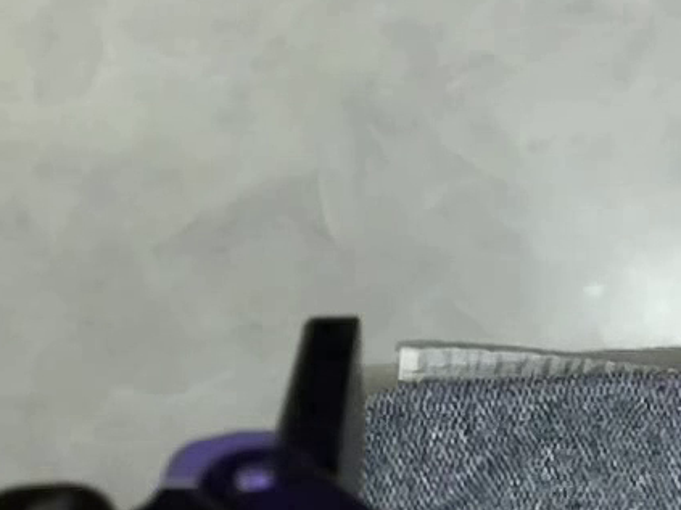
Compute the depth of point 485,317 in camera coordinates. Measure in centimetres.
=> 54 centimetres
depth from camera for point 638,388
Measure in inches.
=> 21 inches
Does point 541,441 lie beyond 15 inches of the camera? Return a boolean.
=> true
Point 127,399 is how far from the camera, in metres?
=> 0.57 metres
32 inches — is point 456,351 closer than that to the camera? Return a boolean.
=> true
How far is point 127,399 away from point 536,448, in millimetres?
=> 194 millimetres
